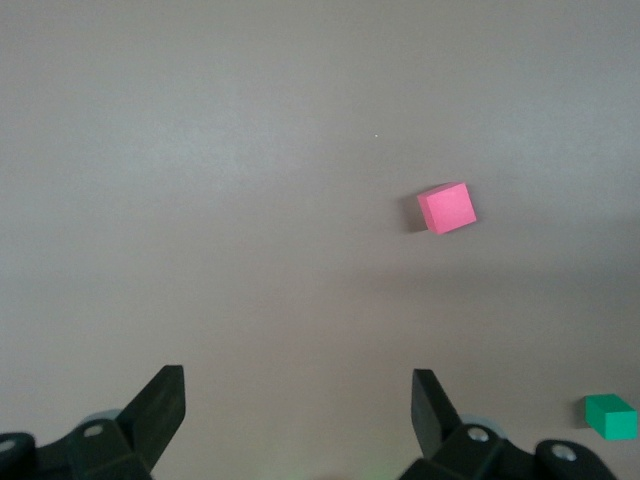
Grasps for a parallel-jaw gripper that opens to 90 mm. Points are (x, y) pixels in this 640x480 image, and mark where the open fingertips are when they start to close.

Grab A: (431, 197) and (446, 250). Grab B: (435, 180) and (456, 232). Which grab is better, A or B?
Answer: B

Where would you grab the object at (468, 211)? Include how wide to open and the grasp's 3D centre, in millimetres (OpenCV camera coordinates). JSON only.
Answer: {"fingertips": [[434, 182], [453, 231]], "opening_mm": 81, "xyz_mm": [185, -56, 592]}

